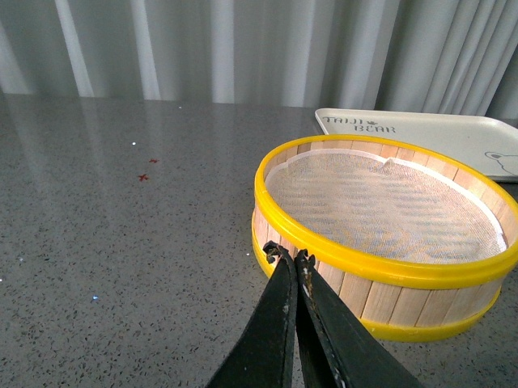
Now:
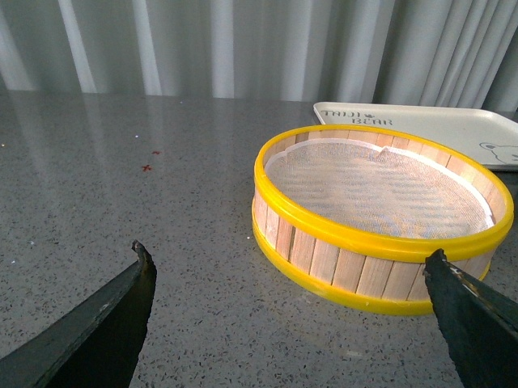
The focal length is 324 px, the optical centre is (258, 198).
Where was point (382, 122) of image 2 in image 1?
[385, 129]
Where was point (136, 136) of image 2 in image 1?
[133, 143]
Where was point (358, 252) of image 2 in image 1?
[364, 277]
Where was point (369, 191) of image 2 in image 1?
[373, 205]
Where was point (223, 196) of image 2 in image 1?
[222, 208]
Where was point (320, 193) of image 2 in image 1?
[322, 207]
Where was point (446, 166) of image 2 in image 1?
[453, 179]
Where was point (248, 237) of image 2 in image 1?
[248, 253]
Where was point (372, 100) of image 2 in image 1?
[375, 106]
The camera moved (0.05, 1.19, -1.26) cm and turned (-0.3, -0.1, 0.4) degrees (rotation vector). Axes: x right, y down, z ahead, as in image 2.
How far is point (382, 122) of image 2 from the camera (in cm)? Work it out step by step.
Same point in image 1: (385, 129)
Lens distortion: small
Corrected for the turn = (385, 129) rotated by (0.3, 0.1, -0.4) degrees = (385, 126)
Disparity in y = 126 - 122 = 4 px, too small to triangulate
Depth ≈ 62.9 cm
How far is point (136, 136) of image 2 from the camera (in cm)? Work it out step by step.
Same point in image 1: (133, 143)
Lens distortion: small
Corrected for the turn = (133, 143) rotated by (0.3, 0.1, -0.4) degrees = (133, 142)
Disparity in y = 142 - 136 = 6 px, too small to triangulate
Depth ≈ 51.1 cm
